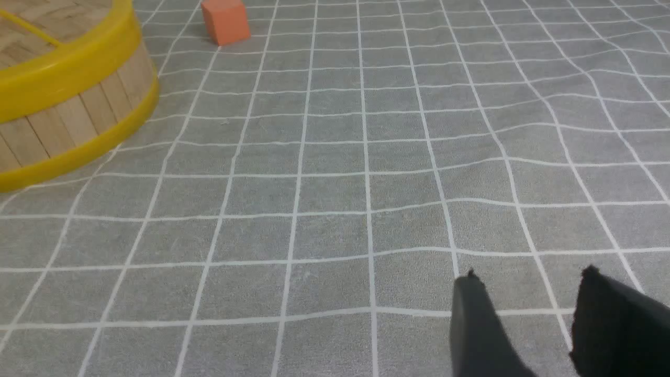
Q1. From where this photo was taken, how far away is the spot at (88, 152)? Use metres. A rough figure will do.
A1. The camera is separated from the spot at (88, 152) by 0.38 metres.

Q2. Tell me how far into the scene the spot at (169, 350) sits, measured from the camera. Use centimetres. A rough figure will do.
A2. Seen from the camera, the spot at (169, 350) lies at a depth of 26 centimetres.

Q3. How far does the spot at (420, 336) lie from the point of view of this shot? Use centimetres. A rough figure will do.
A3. From the lens, the spot at (420, 336) is about 25 centimetres away.

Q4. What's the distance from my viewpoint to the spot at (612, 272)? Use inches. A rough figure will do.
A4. The camera sees the spot at (612, 272) at a depth of 11 inches.

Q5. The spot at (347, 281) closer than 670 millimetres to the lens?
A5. Yes.

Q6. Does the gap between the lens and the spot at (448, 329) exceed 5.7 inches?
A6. Yes.

